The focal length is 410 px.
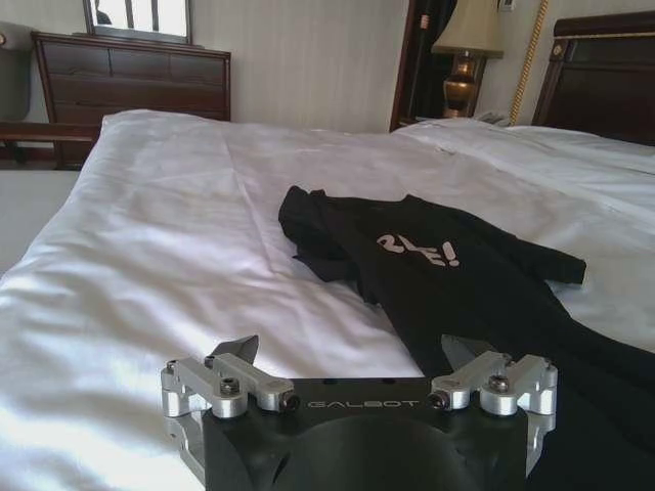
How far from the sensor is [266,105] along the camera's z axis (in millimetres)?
3468

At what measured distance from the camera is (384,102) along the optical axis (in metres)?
3.80

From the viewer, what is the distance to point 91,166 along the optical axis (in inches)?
35.13

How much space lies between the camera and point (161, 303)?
1.304 ft

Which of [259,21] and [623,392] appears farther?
[259,21]

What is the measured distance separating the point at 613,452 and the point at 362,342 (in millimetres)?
201

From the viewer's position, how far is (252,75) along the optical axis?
3327 mm

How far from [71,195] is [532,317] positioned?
28.98 inches

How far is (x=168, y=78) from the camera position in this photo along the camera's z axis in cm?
271.1

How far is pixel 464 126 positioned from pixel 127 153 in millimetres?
1288

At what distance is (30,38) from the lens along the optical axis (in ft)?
7.80

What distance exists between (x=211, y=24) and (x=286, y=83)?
72.0cm

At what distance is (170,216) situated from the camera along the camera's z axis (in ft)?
1.99

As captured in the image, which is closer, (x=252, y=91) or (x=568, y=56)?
(x=568, y=56)

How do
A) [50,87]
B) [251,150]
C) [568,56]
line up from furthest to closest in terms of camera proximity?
[50,87] → [568,56] → [251,150]

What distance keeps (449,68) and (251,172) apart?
129.96 inches

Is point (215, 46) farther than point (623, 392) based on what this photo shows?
Yes

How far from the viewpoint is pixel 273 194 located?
0.75 metres

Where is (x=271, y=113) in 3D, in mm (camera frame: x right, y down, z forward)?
(-502, -1203, 3509)

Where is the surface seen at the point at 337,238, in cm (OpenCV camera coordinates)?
(1.0, -1.6, 53.2)

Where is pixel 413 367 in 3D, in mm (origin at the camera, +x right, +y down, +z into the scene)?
(75, 104, 359)

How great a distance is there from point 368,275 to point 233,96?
129.93 inches

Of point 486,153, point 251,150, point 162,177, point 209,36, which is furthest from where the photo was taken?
point 209,36
